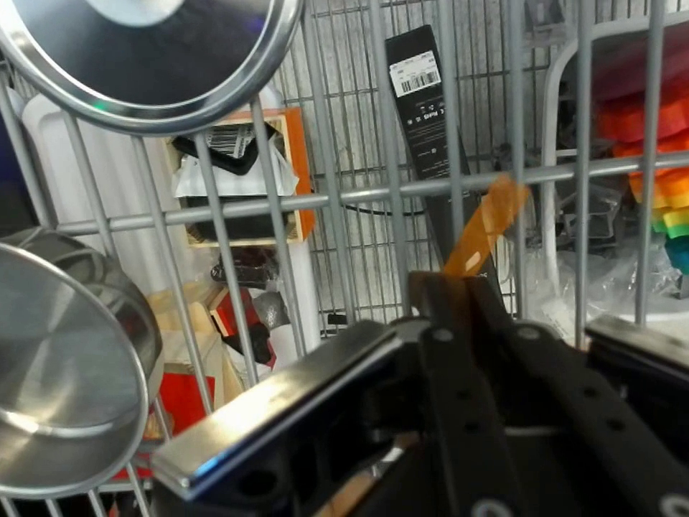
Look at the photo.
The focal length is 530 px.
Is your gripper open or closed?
It looks open
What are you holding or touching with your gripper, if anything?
Nothing clearly visible
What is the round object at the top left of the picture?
A metal-rimmed pot lid
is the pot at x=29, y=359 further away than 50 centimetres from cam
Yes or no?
No.
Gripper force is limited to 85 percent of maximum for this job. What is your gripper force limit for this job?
My gripper force is limited to 85 percent of maximum.
